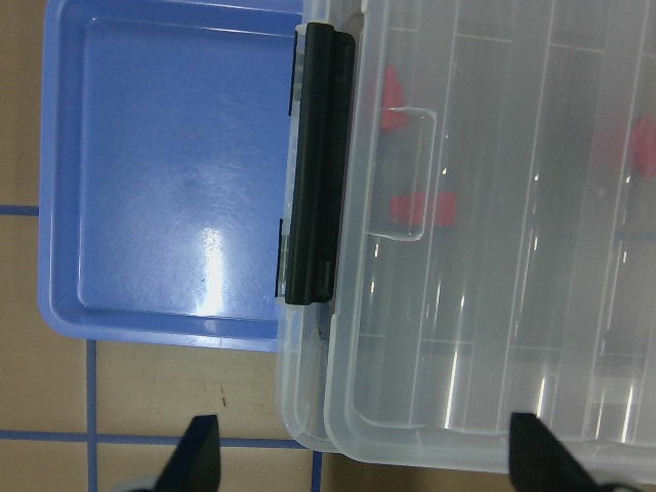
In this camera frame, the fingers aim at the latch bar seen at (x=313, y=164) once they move up.
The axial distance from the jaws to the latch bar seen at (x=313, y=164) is 15.1 centimeters.
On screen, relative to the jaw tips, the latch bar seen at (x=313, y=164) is higher.
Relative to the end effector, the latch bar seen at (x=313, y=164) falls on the left.
